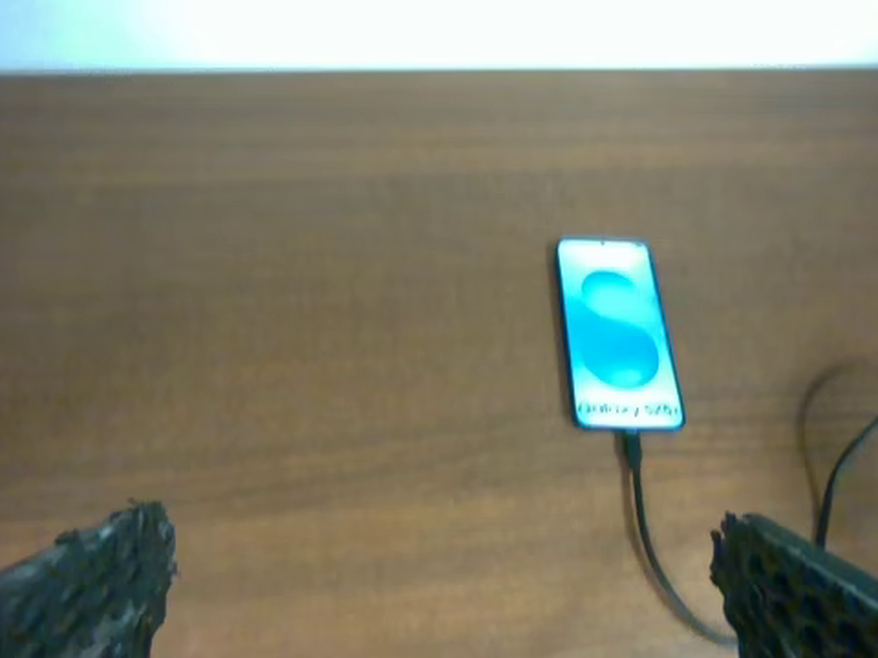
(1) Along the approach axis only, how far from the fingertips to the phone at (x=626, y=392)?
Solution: It's 27 cm.
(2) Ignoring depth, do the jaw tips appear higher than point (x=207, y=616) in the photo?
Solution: Yes.
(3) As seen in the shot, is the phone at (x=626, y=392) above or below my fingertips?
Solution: In the shot, the phone at (x=626, y=392) is above the fingertips.
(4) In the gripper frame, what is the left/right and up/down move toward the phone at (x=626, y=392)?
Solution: It's 12 cm right and 14 cm down.
